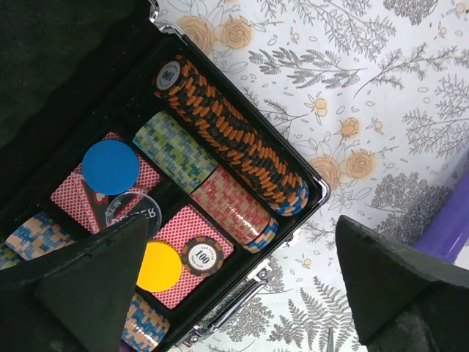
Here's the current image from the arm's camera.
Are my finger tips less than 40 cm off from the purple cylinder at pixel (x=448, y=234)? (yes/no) yes
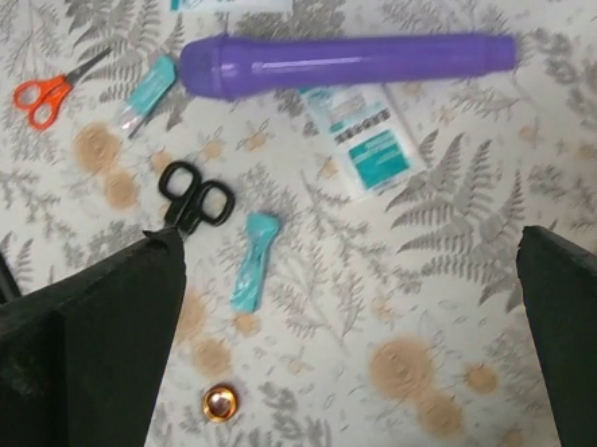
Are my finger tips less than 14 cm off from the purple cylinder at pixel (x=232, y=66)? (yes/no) no
